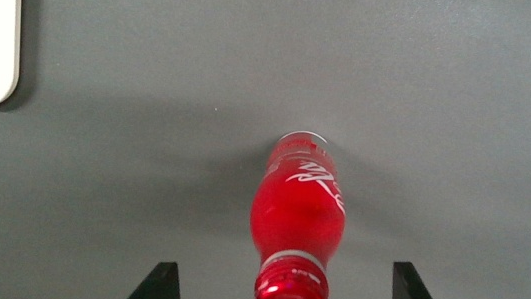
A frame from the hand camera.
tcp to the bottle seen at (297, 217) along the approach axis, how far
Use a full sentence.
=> The fingertips would draw level with the bottle seen at (297, 217) after a forward move of 0.6 in.
